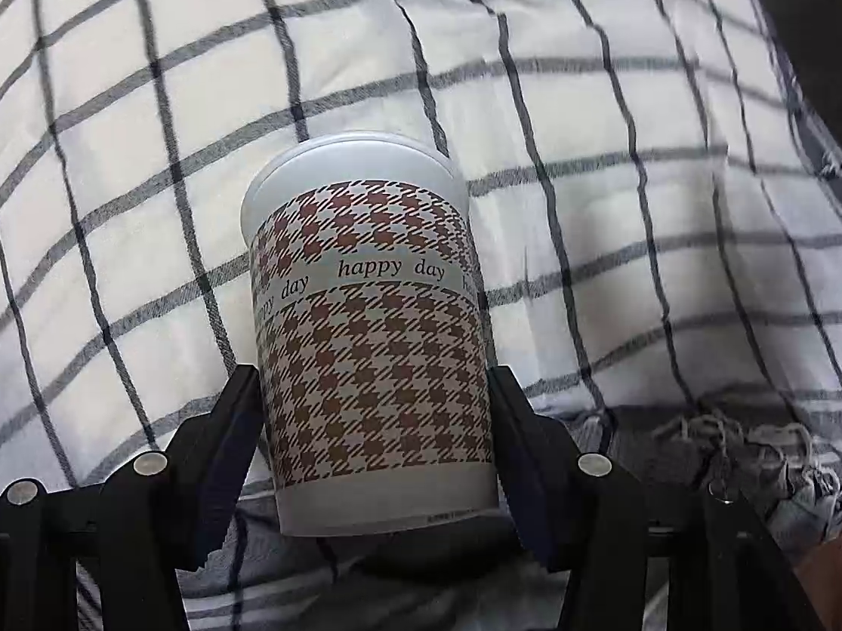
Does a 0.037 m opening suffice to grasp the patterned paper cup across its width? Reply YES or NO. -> NO
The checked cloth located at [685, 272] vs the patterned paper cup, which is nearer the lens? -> patterned paper cup
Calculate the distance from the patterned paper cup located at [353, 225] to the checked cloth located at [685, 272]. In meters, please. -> 0.214
